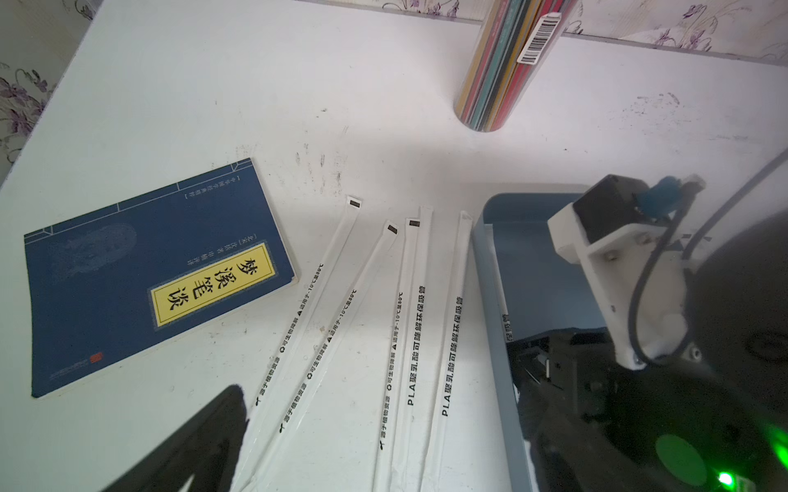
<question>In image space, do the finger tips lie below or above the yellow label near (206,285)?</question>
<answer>In the 2D image, the finger tips are below the yellow label near (206,285).</answer>
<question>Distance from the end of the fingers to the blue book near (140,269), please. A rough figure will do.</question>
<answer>24 centimetres.</answer>
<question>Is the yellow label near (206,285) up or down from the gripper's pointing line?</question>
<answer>Shift down.</answer>
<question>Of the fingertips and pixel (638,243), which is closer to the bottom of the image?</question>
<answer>The fingertips are closer to the bottom edge than pixel (638,243).</answer>
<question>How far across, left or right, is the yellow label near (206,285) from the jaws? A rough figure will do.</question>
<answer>Estimate: 15 centimetres left.</answer>
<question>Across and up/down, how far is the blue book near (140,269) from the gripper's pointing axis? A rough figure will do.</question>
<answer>It's 20 centimetres left and 3 centimetres down in the gripper's frame.</answer>
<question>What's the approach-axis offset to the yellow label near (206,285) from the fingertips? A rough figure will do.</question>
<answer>Still 12 centimetres.</answer>
